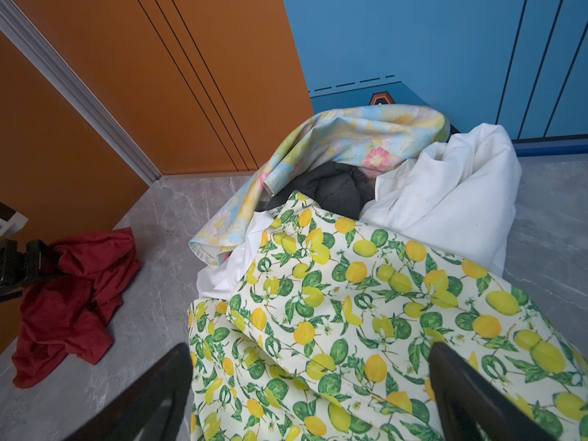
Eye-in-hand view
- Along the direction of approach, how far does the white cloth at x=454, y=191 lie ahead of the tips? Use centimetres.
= 19.6
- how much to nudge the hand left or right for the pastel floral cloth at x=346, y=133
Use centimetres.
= right 6.6
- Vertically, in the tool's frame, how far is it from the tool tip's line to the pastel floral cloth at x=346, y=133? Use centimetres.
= up 1.2
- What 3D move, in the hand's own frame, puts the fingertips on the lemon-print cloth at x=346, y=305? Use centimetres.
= right 4.2, down 11.5, forward 13.4
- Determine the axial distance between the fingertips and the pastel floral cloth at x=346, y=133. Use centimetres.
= 36.5
